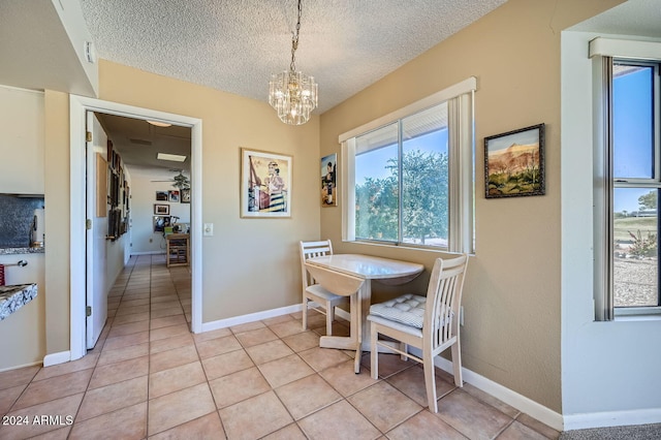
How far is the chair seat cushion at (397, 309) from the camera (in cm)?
175.9
